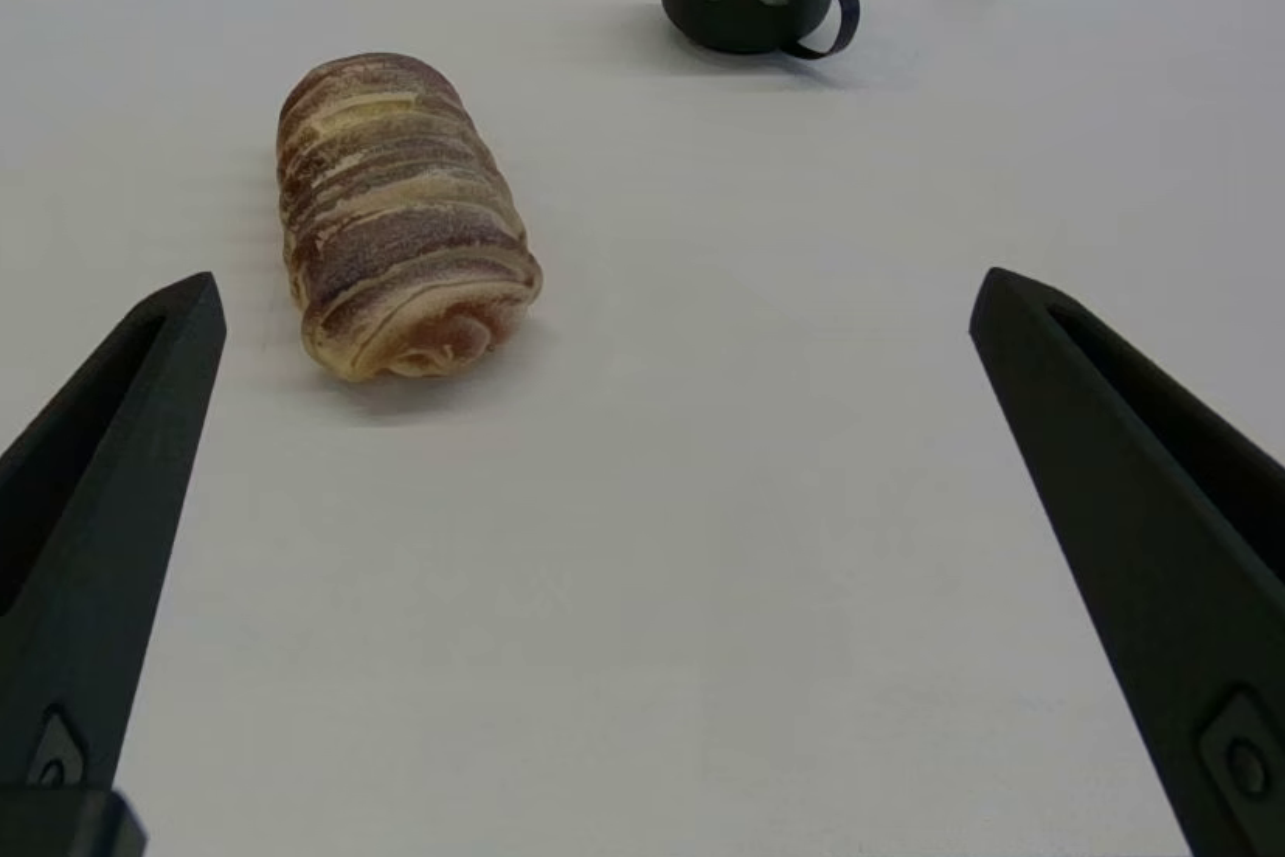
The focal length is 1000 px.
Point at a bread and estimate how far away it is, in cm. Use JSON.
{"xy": [415, 274], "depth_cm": 26.3}
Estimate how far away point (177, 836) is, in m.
0.192
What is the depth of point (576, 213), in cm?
35.1
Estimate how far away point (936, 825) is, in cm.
19.2
